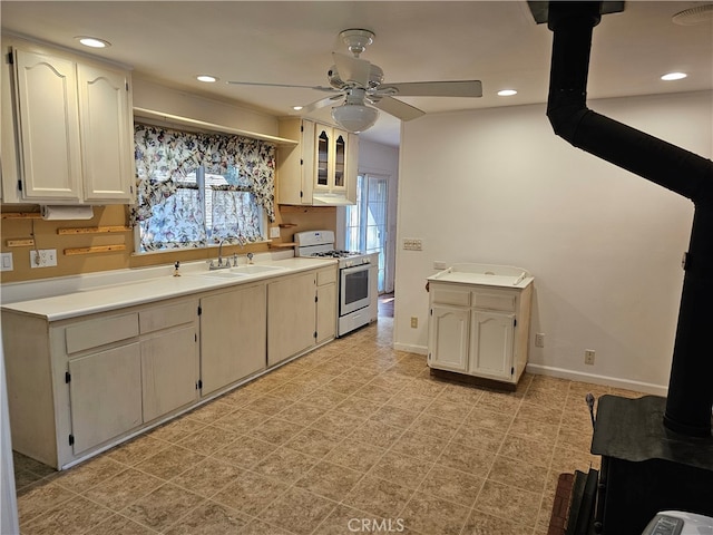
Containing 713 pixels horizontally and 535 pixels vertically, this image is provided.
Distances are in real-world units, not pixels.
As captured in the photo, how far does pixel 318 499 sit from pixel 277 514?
0.73 ft

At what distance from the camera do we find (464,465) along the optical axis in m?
2.77

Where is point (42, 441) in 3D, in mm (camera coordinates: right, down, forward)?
(-1770, 984, 2629)

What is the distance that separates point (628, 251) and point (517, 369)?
1369 mm

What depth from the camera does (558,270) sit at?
13.7ft

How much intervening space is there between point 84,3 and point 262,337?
8.65 ft

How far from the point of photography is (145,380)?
9.87 feet

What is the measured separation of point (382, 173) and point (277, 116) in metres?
2.94

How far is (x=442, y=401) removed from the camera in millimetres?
3668

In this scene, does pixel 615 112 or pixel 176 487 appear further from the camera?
pixel 615 112

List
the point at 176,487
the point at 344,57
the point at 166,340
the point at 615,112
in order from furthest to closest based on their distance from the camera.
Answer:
the point at 615,112, the point at 166,340, the point at 176,487, the point at 344,57

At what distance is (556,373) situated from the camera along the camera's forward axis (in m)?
4.25

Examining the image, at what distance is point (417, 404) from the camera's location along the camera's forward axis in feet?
11.8

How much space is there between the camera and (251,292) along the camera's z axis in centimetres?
383

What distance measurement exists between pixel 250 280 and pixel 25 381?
163cm

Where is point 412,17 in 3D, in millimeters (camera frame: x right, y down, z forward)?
(266, -1181, 2199)

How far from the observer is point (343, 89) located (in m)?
2.49

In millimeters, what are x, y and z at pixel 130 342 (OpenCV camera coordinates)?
(-1398, 466, 2887)

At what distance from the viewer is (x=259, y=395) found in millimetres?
3686

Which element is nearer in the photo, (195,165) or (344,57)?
(344,57)

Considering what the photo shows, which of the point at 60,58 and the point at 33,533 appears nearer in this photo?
the point at 33,533

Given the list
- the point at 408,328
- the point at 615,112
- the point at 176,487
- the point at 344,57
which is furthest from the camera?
the point at 408,328

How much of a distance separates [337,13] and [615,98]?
275 cm
